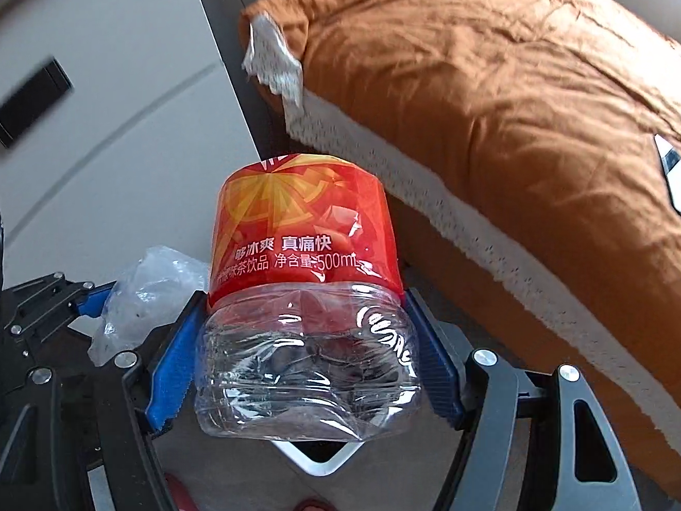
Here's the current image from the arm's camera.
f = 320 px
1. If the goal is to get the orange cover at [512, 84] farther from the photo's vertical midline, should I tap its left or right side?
Left.
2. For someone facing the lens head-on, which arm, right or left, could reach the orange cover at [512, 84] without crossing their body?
Left.
